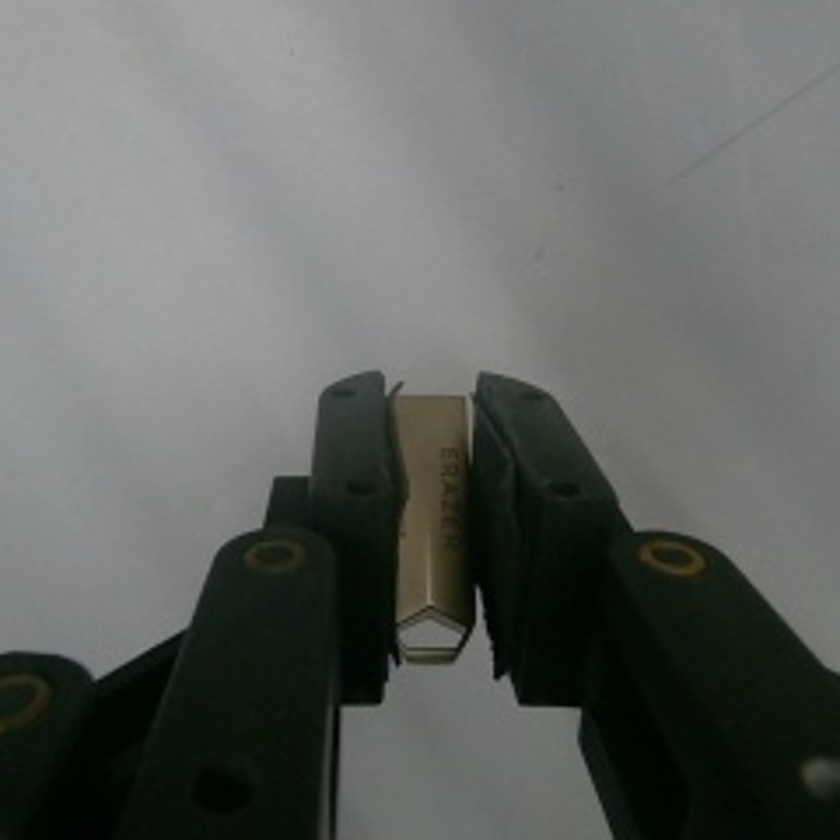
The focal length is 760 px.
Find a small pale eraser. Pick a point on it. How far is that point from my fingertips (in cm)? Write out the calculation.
Where the fingertips would meet: pixel (429, 464), depth ≈ 11.2 cm
Small pale eraser: pixel (435, 526), depth ≈ 8.8 cm
Ahead = object depth − fingertip depth = 8.8 − 11.2 = -2.4 cm
Right of the fingertips ≈ -0.1 cm
Down from the fingertips ≈ 0.6 cm
Straight-line distance = √(ahead² + right² + down²) = √((-2.4)² + (-0.1)² + 0.6²) = 2.5 cm
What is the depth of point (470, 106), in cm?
14.8
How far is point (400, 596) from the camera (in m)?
0.084
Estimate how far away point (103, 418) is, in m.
0.147
